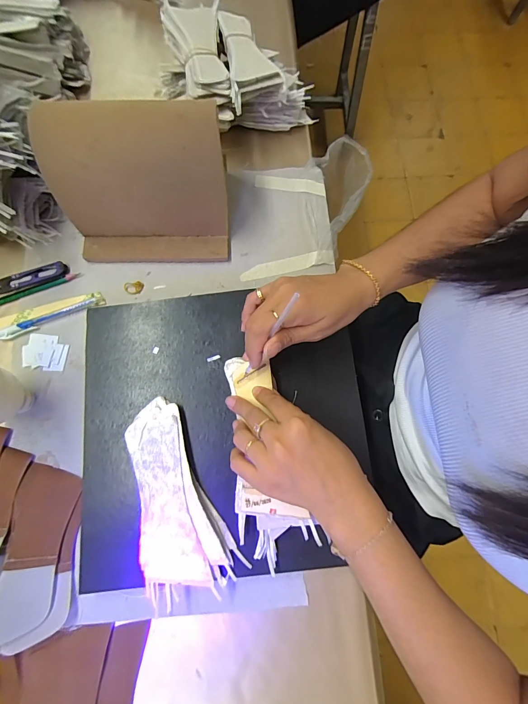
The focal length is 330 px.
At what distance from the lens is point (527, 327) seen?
0.632 ft

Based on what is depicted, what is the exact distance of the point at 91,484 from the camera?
345 millimetres

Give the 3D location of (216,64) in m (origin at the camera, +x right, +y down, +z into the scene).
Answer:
(-0.059, -0.357, 0.404)

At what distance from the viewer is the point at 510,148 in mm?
1407

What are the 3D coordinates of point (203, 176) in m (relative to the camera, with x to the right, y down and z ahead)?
(-0.065, -0.187, 0.347)

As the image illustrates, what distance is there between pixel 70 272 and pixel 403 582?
1.575 feet

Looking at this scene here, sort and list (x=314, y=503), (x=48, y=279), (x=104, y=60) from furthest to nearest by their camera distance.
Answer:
(x=104, y=60), (x=48, y=279), (x=314, y=503)

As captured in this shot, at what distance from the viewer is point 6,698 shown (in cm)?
31.2

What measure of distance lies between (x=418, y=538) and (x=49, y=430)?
464 mm

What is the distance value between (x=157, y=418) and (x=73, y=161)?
0.270 m

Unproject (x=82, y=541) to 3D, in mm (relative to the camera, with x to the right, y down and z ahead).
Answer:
(-186, 194, 333)

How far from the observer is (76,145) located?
0.314m

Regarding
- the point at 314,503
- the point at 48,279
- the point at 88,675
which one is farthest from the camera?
the point at 48,279

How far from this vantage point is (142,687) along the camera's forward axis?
1.061ft

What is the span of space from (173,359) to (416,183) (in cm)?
140.9

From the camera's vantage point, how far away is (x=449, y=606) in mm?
249

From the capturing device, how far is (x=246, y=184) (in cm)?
44.9

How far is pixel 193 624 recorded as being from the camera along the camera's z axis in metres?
0.336

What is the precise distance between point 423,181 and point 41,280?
146.0 centimetres

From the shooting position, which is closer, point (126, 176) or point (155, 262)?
point (126, 176)

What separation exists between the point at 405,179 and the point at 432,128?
268 mm

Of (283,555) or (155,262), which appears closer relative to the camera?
(283,555)
